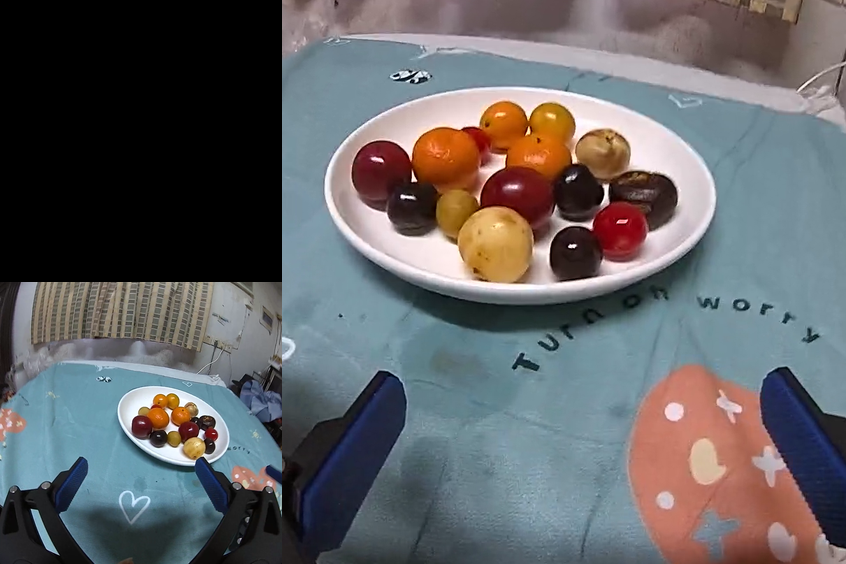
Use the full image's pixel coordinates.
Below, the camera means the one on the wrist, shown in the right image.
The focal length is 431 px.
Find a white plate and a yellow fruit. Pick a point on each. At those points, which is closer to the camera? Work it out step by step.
White plate: pixel (695, 207), depth ≈ 26.2 cm
Yellow fruit: pixel (496, 245), depth ≈ 19.5 cm
Comparison: 19.5 < 26.2
Closer to the camera: yellow fruit
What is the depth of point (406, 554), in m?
0.114
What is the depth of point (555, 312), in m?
0.213
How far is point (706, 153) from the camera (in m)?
0.364
